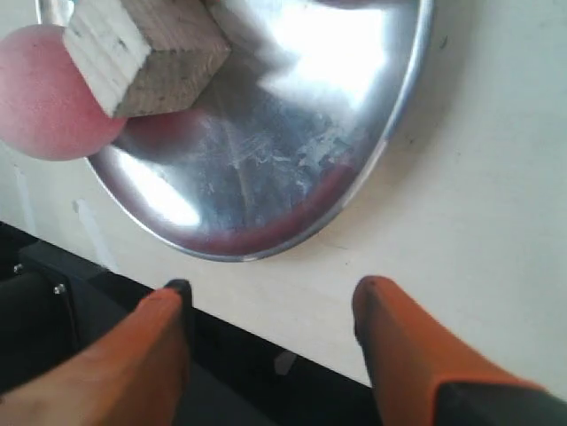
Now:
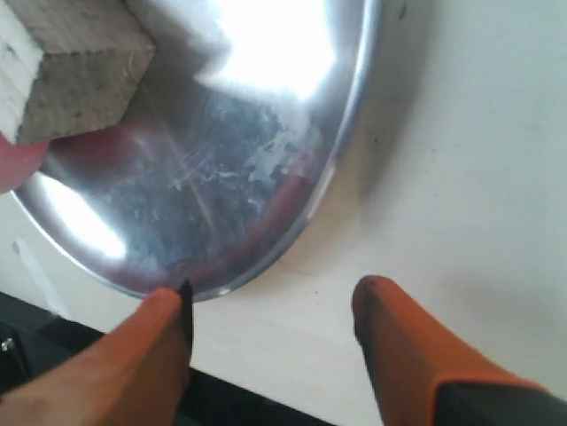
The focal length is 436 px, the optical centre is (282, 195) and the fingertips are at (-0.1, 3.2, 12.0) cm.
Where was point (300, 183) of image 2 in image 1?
[345, 170]
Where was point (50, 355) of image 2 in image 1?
[97, 302]
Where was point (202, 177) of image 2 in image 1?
[258, 159]
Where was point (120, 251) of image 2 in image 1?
[177, 215]
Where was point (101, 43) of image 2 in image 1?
[192, 43]
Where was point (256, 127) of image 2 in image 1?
[311, 122]
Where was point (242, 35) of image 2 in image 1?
[307, 48]
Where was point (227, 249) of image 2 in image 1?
[274, 220]
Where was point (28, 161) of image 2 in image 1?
[111, 132]
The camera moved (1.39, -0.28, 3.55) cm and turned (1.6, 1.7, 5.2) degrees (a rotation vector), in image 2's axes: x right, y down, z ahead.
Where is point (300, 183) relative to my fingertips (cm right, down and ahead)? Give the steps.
Same point in image 1: (345, 170)
Lens distortion: small
With the camera's turn undone = (345, 170) rotated by (-1.6, -1.7, -5.2) degrees = (330, 177)
Shift in x = 330 - 300 = 30 px
Pixels from centre = 330 - 282 = 48 px
Depth = (focal length · move right - pixels from centre · move ahead) / shift = (436 · 1.39 - 48 · 3.55) / 30 = (606.04 - 170.4) / 30 = 435.64 / 30 = 14.5 cm
Right of the camera = (x - centre x) · depth / focal length = (300 - 282) · 14.5 / 436 = 0.6 cm
Down from the camera = (y - centre y) · depth / focal length = (183 - 195) · 14.5 / 436 = -0.4 cm
From the fingertips = (right, down, depth) - fingertips = (0.6, -0.4, 14.5) - (-0.1, 3.2, 12.0) = (0.7, -3.6, 2.5) cm
Between the fingers? no
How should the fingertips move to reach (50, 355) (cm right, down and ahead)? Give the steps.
Same point in image 1: (97, 302)
Lens distortion: small
With the camera's turn undone = (97, 302) rotated by (-1.6, -1.7, -5.2) degrees = (91, 334)
Shift in x = 91 - 50 = 41 px
Pixels from centre = 91 - 282 = -191 px
Depth = (focal length · move right - pixels from centre · move ahead) / shift = (436 · 1.39 - (-191) · 3.55) / 41 = (606.04 - (-678.05)) / 41 = 1284.09 / 41 = 31.3 cm
Right of the camera ≈ -16.5 cm
Down from the camera ≈ 11.3 cm
From the fingertips = (right, down, depth) - fingertips = (-16.5, 11.3, 31.3) - (-0.1, 3.2, 12.0) = (-16.4, 8.1, 19.3) cm
Between the fingers? no
